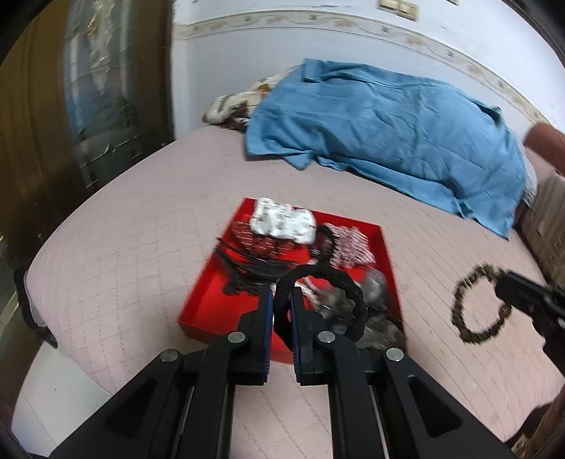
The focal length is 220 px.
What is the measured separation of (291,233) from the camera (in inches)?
10.64

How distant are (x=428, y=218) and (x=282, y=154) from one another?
414mm

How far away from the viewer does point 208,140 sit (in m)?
0.654

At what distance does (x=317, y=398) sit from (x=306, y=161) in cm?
52.0

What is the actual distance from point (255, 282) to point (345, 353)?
18.5cm

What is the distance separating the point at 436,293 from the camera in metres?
0.283

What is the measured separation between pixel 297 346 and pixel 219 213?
330 mm

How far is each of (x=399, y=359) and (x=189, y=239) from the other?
0.317 m

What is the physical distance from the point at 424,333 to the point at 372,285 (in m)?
0.126

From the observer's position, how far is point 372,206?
45.9cm

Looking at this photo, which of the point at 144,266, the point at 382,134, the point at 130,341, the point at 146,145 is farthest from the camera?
the point at 146,145

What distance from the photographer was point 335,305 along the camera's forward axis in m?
0.216

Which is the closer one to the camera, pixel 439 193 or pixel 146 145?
pixel 439 193

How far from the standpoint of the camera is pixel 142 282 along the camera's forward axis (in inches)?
9.58

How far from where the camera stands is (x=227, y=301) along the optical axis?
238 mm

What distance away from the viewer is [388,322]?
7.20 inches

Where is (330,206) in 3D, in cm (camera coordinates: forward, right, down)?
(43.4, 9.6, -4.6)

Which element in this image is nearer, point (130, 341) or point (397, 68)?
point (130, 341)

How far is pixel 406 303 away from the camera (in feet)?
0.878

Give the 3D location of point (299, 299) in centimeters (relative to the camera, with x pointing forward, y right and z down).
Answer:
(10.5, 0.9, 3.5)

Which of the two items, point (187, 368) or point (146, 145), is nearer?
point (187, 368)

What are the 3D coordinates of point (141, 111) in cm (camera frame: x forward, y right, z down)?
(76.6, -65.9, -56.0)

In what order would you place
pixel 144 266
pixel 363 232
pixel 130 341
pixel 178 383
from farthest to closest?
pixel 363 232 > pixel 144 266 > pixel 130 341 > pixel 178 383
